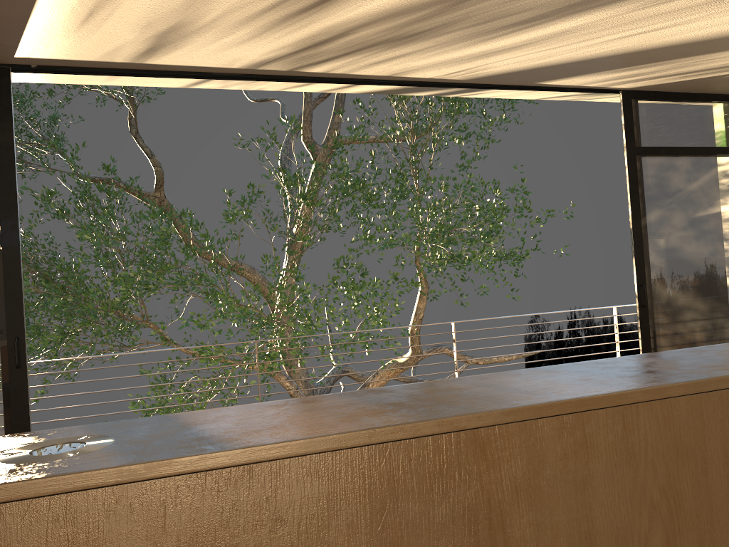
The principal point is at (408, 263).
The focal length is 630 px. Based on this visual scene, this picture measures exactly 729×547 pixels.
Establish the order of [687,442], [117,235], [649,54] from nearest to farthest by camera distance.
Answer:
[687,442]
[649,54]
[117,235]

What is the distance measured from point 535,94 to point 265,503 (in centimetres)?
470

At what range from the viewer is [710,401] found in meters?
1.02

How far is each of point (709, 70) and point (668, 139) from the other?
0.96 m

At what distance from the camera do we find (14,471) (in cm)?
75

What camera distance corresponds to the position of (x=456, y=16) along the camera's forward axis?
2622 mm

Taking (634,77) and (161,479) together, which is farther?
(634,77)

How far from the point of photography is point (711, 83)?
453cm

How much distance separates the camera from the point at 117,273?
32.1 ft

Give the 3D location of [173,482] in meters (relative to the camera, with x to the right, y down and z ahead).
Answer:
(-0.28, 0.26, 0.75)

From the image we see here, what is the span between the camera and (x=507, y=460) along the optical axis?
90 cm

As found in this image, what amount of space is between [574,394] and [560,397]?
26mm

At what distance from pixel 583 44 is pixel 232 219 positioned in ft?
19.1

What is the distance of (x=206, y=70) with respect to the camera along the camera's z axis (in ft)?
12.3

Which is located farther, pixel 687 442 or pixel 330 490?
pixel 687 442

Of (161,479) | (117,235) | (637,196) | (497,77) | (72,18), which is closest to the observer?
(161,479)

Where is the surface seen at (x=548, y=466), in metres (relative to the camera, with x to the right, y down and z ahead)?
(0.20, 0.30, 0.92)

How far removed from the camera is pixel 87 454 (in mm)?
805

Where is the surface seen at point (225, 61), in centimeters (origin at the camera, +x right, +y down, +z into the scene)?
(-101, -112, 348)

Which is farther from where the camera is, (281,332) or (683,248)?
(281,332)

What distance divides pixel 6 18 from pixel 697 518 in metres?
2.94

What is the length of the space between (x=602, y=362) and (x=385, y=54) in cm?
251

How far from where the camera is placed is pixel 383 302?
8416 mm
